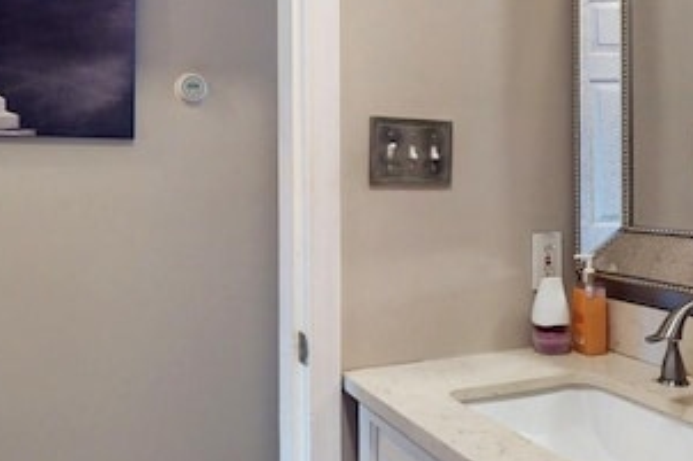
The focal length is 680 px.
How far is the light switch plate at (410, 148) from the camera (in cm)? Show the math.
Opposite edges: (368, 152), (452, 152)
Real size ≈ 16.3 cm
Size in pixels = 452 - 368 = 84 px
Distance = focal length × real size / size in pixels = 680 × 16.3 / 84 = 132.0 cm
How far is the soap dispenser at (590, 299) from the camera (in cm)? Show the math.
Opposite edges: (587, 255), (592, 355)
Real size ≈ 20.3 cm
Size in pixels = √((592 - 587)² + (355 - 255)²) = 100 px
Distance = focal length × real size / size in pixels = 680 × 20.3 / 100 = 138.0 cm
